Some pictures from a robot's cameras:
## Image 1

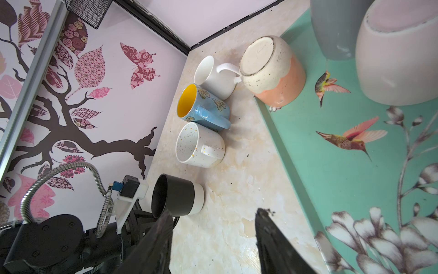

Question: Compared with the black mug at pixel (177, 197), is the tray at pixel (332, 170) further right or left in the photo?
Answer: right

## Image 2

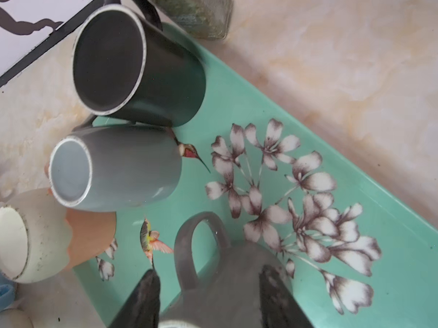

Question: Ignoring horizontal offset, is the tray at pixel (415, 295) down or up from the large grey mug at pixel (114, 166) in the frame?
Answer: down

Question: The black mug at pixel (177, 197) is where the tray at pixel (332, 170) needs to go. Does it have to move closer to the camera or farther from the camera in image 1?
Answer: farther

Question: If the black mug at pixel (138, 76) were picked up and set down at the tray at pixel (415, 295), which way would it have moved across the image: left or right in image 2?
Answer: right

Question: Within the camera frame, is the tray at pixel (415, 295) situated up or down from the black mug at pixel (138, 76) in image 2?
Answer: down

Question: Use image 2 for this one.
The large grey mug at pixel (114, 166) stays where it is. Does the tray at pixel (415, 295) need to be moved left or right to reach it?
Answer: left

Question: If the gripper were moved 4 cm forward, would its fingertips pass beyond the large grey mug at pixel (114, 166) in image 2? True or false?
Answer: False.

